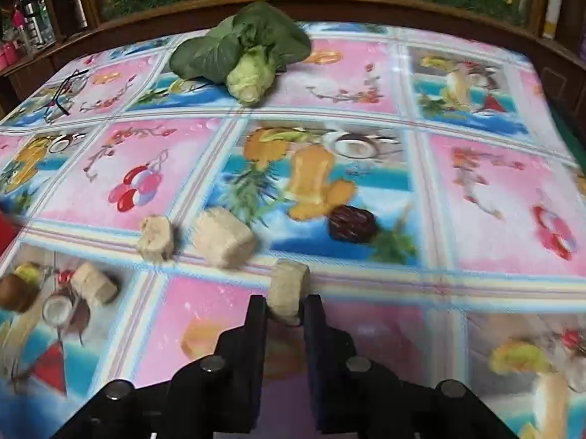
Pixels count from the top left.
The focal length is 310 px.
A grasp on the pale beige chunk at (x=225, y=241) requires a jaw opening of about 1 in.
The pale beige chunk at (x=225, y=241) lies at a distance from the pink picture-printed desk cloth at (x=491, y=278) of about 5 in.
Seen from the camera, the pale beige chunk at (x=225, y=241) lies at a depth of 5 in.
